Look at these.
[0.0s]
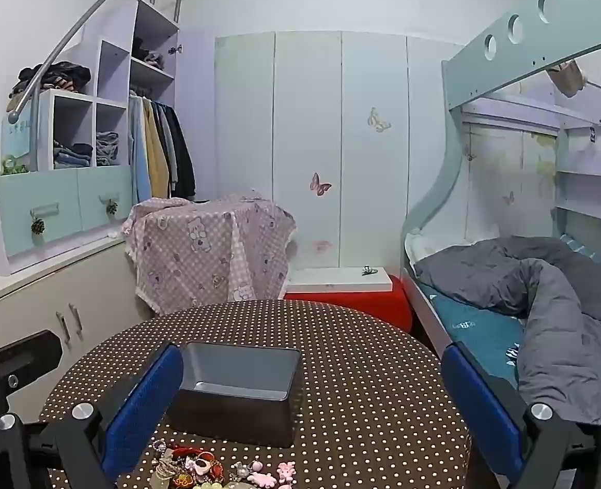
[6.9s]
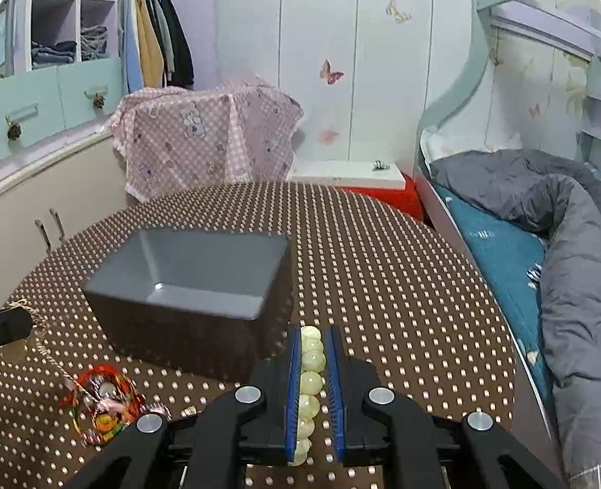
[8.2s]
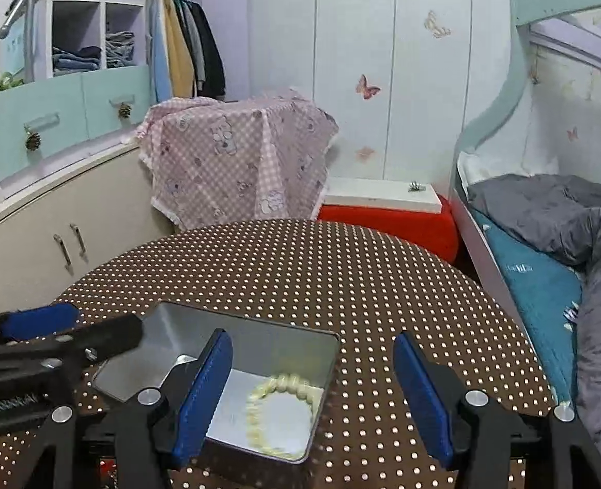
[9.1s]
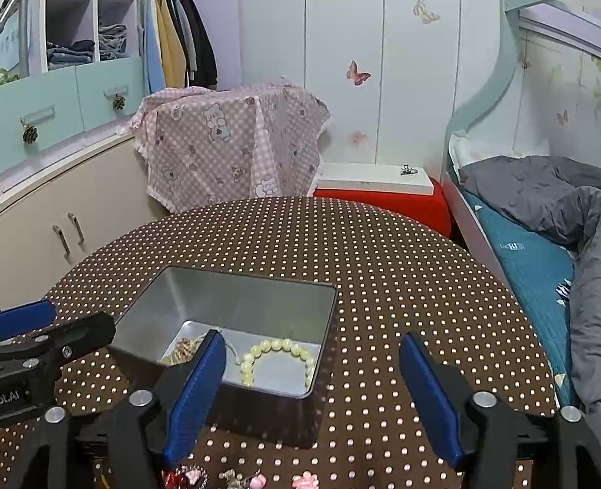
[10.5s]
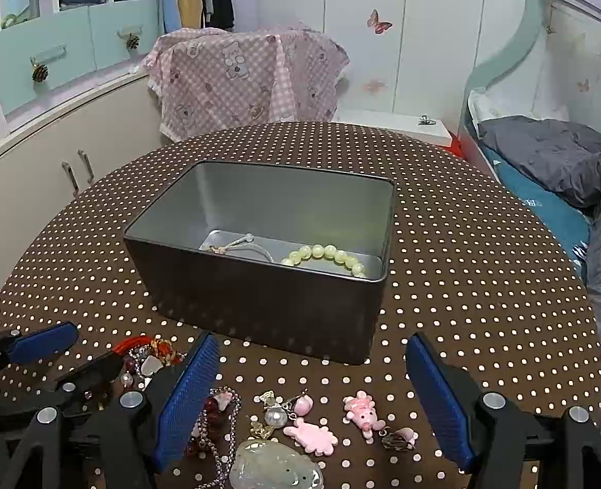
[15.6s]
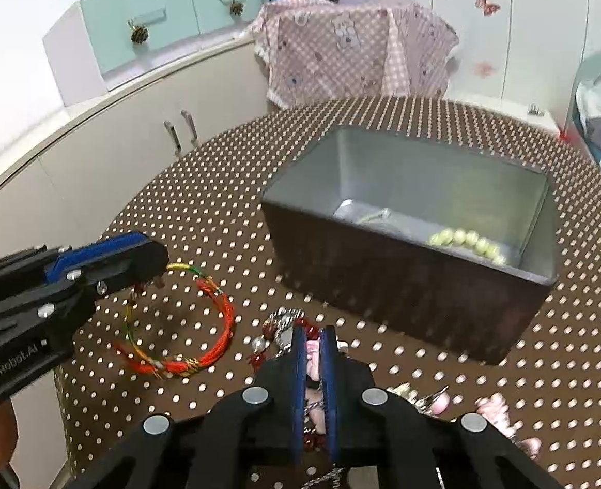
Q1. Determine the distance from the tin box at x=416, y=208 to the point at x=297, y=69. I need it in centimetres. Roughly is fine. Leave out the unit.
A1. 96

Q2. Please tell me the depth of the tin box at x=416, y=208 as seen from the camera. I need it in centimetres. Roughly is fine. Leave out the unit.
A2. 21

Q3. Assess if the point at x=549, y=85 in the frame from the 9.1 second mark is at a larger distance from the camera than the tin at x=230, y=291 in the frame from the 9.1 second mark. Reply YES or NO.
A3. YES.

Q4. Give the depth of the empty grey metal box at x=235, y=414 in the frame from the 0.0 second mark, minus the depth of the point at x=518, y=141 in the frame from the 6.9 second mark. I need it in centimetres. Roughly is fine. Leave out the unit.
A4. -118

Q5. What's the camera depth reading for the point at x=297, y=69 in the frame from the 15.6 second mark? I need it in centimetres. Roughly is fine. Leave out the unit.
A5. 98

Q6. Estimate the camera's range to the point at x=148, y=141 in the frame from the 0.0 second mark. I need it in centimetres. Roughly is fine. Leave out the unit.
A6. 129

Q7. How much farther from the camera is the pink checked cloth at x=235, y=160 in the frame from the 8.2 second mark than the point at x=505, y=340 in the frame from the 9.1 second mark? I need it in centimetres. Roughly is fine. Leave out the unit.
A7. 75

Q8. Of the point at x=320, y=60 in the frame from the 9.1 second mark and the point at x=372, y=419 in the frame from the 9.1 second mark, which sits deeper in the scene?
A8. point at x=320, y=60 in the frame from the 9.1 second mark

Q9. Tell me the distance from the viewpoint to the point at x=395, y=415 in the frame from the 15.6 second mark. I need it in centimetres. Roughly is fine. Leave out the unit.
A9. 6

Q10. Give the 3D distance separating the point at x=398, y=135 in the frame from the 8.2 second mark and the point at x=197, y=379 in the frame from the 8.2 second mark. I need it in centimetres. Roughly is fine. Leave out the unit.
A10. 162

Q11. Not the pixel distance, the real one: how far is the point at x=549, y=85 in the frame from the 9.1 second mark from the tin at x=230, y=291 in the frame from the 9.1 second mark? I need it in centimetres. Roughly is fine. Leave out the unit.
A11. 189

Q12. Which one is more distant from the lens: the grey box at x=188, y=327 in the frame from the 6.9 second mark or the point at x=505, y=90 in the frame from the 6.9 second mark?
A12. point at x=505, y=90 in the frame from the 6.9 second mark

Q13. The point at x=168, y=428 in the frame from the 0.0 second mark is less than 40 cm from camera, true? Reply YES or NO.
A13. YES.

